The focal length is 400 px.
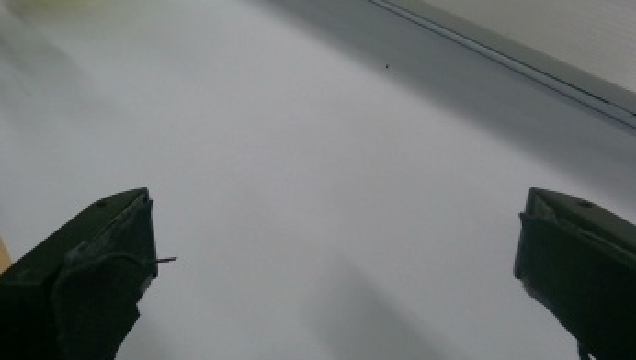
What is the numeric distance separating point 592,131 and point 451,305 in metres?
0.112

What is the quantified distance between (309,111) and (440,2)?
0.321ft

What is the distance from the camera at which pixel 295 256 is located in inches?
6.40

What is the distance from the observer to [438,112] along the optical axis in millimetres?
201

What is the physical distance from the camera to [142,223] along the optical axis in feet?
0.271

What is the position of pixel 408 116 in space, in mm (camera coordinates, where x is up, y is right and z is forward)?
(32, 45, 201)

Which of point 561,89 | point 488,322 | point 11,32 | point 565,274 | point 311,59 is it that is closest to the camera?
point 565,274

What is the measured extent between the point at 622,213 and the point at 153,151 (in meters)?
0.210

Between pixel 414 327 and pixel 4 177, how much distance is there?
0.204 m

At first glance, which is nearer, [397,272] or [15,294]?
[15,294]

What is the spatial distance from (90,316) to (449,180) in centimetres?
15.0

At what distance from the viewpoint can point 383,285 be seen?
154 mm

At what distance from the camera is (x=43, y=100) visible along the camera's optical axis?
222 mm

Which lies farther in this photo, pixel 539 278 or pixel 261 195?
pixel 261 195

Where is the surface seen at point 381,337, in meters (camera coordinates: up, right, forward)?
(-0.056, 0.022, 0.143)

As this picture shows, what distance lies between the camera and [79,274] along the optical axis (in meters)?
0.063

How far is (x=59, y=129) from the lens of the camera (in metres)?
0.209

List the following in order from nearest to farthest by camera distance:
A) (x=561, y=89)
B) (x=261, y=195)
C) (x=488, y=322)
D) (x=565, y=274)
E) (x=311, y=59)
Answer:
(x=565, y=274)
(x=488, y=322)
(x=261, y=195)
(x=561, y=89)
(x=311, y=59)

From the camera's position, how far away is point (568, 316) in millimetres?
79

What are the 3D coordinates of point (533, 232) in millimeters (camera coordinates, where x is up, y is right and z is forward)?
(-11, 46, 86)

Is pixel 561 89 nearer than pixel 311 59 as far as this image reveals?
Yes

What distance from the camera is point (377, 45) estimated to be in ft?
0.762

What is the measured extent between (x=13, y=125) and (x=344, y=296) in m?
0.202
